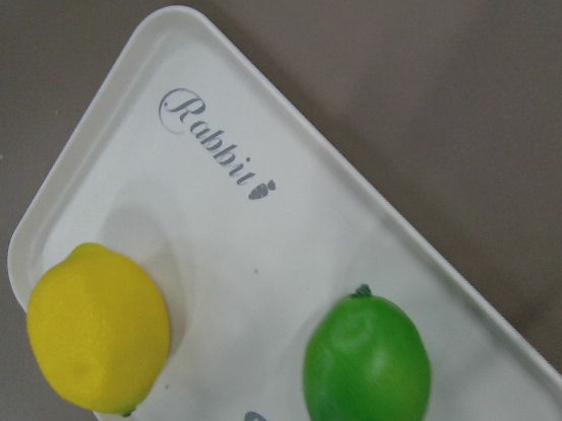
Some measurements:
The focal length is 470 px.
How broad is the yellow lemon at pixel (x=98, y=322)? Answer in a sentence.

I'd say 7.4 cm.

